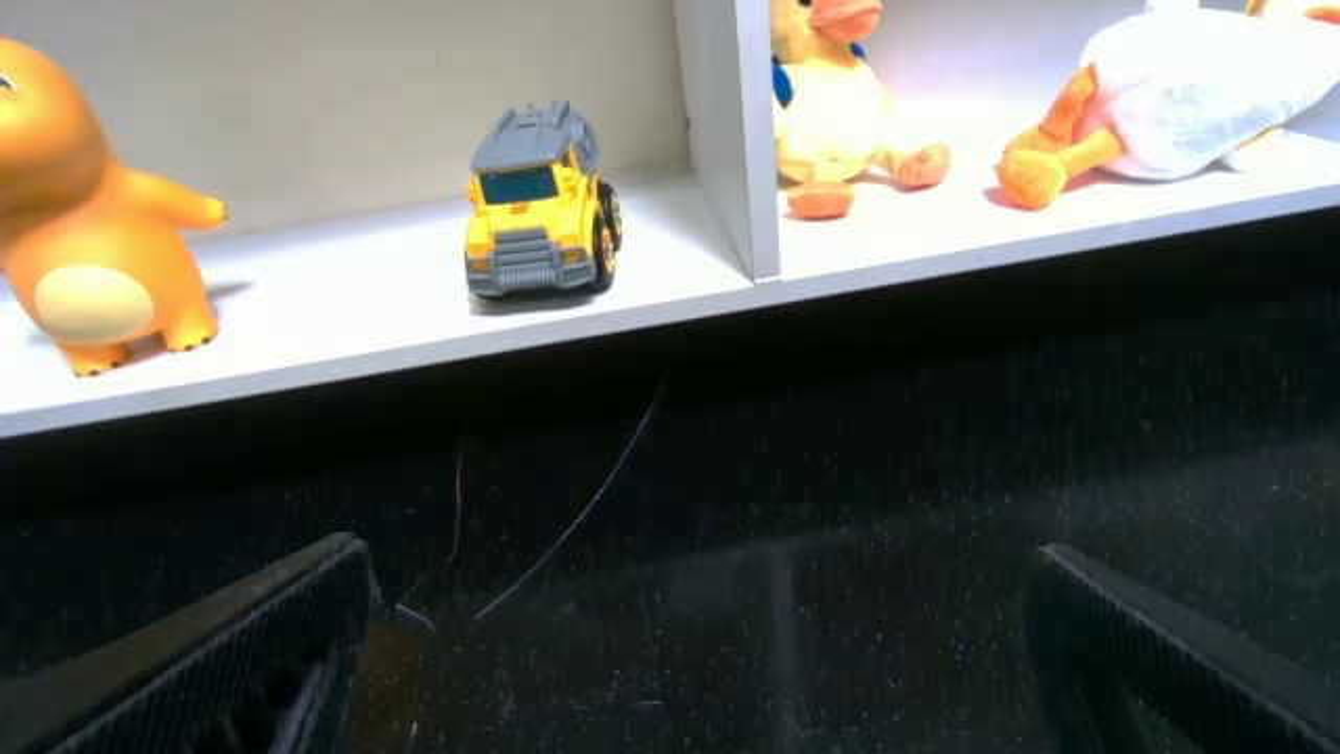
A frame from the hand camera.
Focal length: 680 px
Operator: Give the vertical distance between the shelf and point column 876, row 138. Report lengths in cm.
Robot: 3.0
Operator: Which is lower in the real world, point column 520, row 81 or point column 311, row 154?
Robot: point column 311, row 154
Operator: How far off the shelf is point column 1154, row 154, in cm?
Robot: 1.8
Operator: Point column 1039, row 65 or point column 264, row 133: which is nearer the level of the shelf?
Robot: point column 1039, row 65
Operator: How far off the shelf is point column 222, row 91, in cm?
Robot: 8.9
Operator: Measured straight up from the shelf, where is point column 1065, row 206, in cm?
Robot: 0.0
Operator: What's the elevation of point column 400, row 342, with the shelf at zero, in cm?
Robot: 0.0
